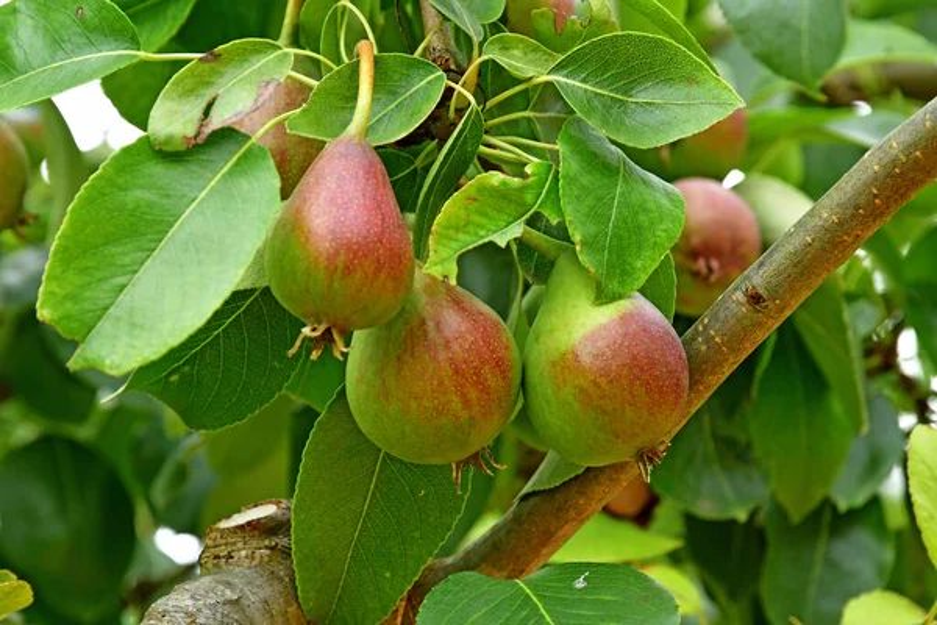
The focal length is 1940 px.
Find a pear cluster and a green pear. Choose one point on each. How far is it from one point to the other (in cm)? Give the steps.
Pear cluster: at (456, 336), depth ≈ 61.7 cm
Green pear: at (602, 372), depth ≈ 62.0 cm
Offset in the image plane ≈ 4.8 cm
Depth offset = 62.0 - 61.7 = 0.3 cm
Distance = √(offset in the image plane² + depth offset²) = √(4.8² + 0.3²) = 4.8 cm
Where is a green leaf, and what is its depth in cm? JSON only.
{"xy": [156, 249], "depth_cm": 58.1}
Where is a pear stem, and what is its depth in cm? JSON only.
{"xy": [363, 89], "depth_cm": 61.8}
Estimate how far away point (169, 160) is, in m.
0.61
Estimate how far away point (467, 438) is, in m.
0.62
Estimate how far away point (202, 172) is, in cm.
60.5
